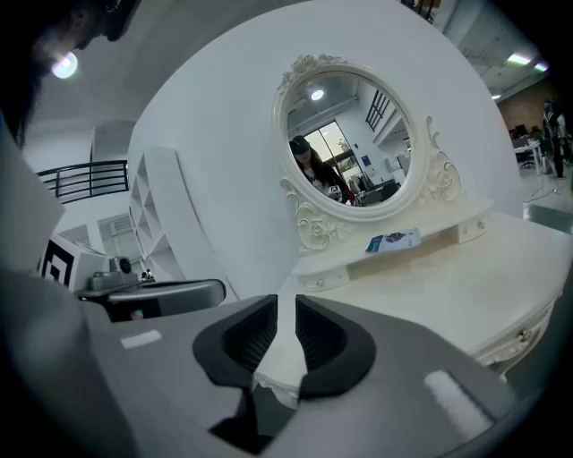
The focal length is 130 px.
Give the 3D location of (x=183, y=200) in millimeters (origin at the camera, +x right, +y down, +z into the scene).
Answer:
(-700, -185, 787)

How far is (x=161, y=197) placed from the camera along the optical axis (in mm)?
653

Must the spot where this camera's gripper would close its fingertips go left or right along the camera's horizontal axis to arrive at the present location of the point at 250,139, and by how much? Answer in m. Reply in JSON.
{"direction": "left", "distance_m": 0.164}

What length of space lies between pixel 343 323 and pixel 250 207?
656 mm

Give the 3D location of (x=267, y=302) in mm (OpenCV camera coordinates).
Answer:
(-15, 58, 95)

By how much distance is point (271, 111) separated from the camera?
436 millimetres

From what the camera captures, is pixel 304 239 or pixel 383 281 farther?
pixel 304 239

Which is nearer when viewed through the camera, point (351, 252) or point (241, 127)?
point (351, 252)

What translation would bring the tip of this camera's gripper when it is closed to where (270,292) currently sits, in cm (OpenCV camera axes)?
(-8.4, 32.9, 64.5)

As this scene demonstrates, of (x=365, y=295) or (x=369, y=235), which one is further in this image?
(x=369, y=235)

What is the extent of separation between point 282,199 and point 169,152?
0.98 metres

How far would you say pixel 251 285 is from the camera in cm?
80.6

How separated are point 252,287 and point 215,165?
771mm

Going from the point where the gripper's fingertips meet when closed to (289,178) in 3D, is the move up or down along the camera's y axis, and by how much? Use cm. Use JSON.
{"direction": "up", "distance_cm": 23.5}

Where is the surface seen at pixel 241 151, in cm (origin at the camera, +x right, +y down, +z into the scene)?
(-22.2, -37.8, 59.9)

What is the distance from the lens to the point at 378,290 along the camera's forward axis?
0.31m

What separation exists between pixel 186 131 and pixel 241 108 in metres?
0.53

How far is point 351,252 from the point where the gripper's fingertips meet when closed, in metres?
0.37

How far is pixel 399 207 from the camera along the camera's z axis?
0.37m

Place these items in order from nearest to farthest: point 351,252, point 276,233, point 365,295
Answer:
point 365,295 → point 351,252 → point 276,233

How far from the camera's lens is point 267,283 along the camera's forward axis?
0.74 meters

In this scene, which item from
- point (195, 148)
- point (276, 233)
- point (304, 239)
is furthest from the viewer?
point (195, 148)

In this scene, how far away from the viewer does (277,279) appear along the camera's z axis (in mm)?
705

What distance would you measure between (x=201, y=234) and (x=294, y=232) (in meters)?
0.66

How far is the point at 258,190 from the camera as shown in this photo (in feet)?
2.04

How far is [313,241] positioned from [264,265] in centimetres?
33.8

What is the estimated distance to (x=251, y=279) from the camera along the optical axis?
2.591 feet
